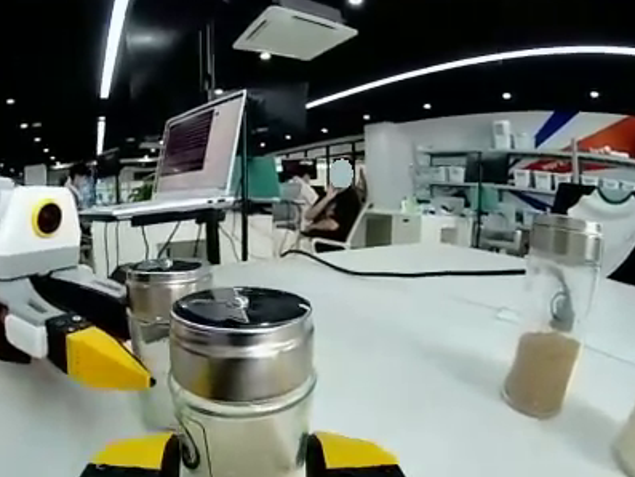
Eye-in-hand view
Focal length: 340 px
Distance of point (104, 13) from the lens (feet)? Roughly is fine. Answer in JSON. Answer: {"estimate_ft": 8}
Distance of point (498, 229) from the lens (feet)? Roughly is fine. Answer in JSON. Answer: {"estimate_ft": 12}
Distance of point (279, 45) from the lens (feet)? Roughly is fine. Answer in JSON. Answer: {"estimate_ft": 10}
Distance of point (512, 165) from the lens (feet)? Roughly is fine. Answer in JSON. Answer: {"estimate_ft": 14}
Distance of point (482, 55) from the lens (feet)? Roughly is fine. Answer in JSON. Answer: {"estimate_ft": 10}
